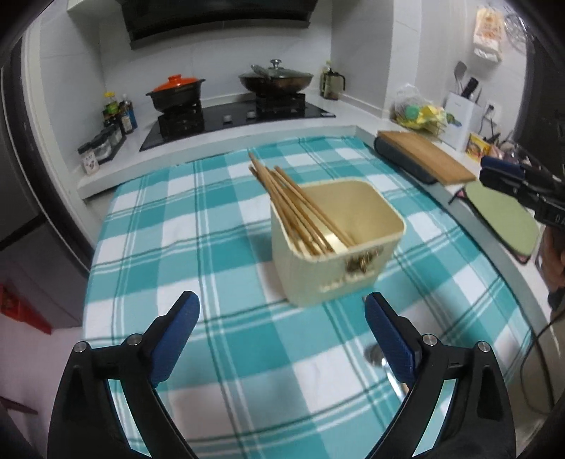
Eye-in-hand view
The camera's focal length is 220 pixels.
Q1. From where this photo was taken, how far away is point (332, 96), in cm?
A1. 101.3 cm.

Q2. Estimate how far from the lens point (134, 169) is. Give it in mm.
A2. 534 mm.

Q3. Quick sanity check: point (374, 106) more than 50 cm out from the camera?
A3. Yep.

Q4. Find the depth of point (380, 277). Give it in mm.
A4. 337 mm.

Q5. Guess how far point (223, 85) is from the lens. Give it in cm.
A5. 91.4 cm.

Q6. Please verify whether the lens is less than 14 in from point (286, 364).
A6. Yep.

